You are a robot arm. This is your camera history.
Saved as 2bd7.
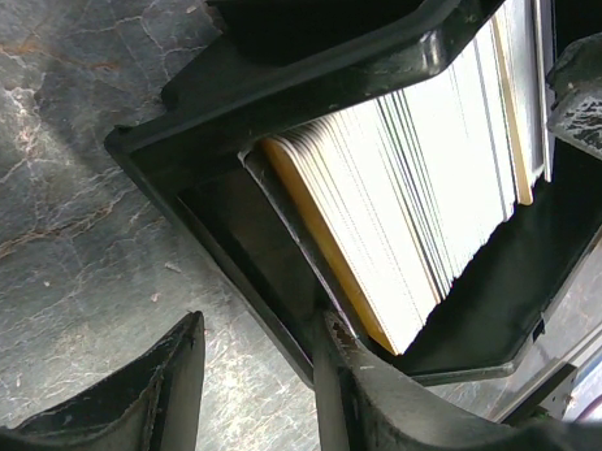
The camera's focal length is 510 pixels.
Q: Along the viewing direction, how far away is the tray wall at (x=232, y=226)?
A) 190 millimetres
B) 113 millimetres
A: B) 113 millimetres
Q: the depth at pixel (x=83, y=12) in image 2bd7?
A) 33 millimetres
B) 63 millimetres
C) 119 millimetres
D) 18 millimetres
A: C) 119 millimetres
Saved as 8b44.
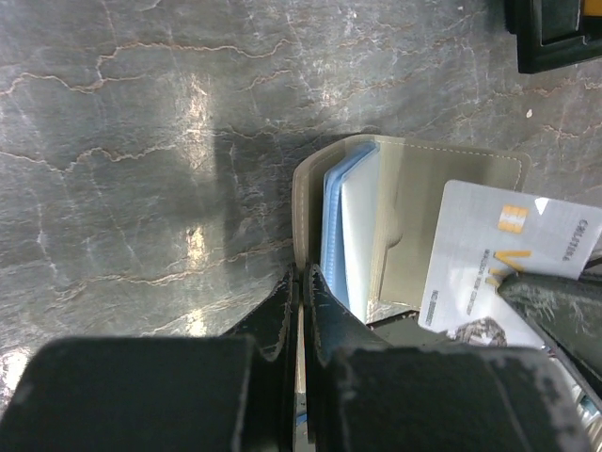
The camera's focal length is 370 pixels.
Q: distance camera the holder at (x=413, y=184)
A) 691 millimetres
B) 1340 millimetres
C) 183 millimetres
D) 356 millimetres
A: C) 183 millimetres
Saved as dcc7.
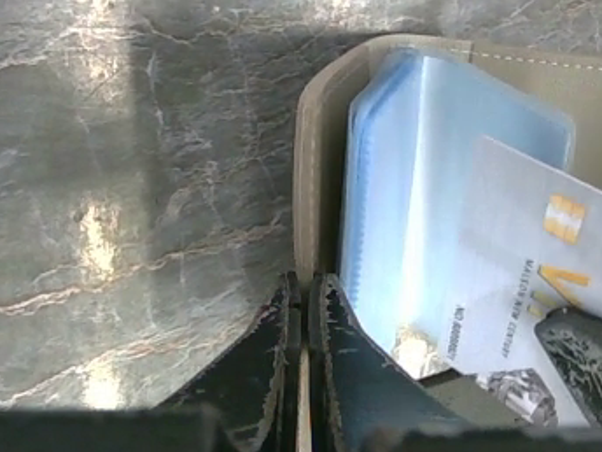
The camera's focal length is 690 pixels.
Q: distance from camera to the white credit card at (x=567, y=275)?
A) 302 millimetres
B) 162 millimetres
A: B) 162 millimetres
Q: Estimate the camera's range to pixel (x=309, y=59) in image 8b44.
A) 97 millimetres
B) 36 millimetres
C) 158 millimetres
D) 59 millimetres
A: C) 158 millimetres
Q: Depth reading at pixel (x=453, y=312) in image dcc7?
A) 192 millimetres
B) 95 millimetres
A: A) 192 millimetres
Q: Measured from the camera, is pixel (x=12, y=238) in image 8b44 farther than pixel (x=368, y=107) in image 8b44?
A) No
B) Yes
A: A) No
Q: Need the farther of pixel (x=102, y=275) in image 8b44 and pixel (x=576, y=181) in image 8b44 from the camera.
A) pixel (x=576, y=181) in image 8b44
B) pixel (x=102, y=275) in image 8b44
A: A) pixel (x=576, y=181) in image 8b44
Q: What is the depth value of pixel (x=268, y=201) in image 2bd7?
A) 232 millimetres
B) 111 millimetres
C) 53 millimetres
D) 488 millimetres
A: B) 111 millimetres
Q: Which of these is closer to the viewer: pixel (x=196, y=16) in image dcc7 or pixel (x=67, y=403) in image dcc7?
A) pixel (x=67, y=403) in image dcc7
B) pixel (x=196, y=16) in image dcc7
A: B) pixel (x=196, y=16) in image dcc7
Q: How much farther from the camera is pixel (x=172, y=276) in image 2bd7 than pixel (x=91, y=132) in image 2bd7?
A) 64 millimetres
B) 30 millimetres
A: B) 30 millimetres
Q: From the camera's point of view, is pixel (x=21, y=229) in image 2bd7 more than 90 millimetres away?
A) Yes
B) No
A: A) Yes
